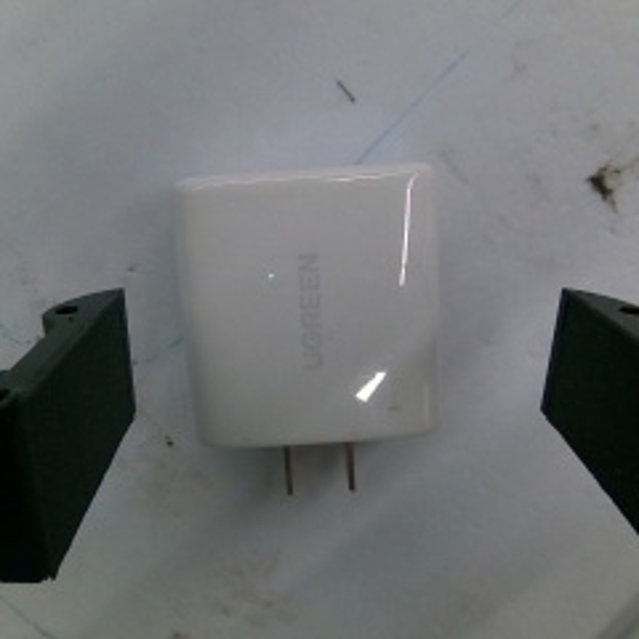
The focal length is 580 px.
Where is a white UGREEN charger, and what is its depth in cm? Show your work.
Pixel: (310, 243)
Edge pixels: (302, 170), (319, 444)
Span in the image = sqrt((319 - 302)^2 + (444 - 170)^2) = 275 px
Actual span: about 5.0 cm
Distance = focal length * actual span / span in the image = 580 * 5.0 / 275 = 10.5 cm
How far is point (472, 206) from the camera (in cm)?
12.3
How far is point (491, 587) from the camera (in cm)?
13.9
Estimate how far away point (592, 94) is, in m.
0.119
